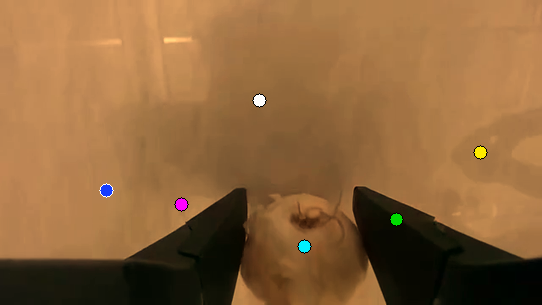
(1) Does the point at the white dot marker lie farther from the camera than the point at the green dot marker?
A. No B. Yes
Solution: B
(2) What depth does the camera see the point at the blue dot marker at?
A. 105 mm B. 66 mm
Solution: A
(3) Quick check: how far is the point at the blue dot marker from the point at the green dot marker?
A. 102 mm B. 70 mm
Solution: A
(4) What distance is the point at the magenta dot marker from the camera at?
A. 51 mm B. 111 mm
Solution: B
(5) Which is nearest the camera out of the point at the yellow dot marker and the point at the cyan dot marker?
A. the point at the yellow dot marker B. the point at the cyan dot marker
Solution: B
